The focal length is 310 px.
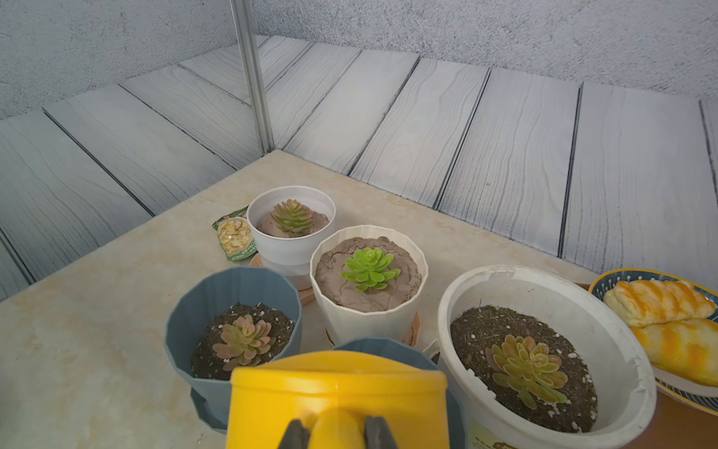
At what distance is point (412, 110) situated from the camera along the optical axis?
0.627 metres

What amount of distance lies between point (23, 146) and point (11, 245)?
160 mm

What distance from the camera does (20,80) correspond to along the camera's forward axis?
18.93 inches

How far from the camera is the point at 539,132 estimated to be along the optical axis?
0.520 metres

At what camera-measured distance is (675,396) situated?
35.9 centimetres

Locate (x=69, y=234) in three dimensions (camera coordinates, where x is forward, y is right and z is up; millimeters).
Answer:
(562, -557, -18)

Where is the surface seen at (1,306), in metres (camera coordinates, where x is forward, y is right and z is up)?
(0.458, -0.580, -0.123)

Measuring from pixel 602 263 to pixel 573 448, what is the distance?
0.407 m

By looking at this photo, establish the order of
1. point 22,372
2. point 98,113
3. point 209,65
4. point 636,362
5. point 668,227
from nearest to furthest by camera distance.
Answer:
point 636,362, point 22,372, point 668,227, point 98,113, point 209,65

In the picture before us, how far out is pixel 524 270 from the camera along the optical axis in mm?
335

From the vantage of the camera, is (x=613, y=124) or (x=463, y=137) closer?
(x=613, y=124)

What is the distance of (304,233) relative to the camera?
0.450m

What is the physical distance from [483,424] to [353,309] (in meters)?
0.145

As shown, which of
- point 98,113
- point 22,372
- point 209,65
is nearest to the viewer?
point 22,372

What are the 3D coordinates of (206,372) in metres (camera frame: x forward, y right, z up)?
(0.313, -0.163, -0.147)

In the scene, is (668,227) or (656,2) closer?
(656,2)

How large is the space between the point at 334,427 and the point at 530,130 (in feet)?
1.832

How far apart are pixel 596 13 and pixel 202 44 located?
27.81 inches

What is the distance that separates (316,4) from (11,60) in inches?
20.52

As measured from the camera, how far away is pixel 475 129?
0.573 metres

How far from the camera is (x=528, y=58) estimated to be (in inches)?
19.66

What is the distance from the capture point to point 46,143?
0.519 m

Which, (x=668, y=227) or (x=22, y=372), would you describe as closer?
(x=22, y=372)
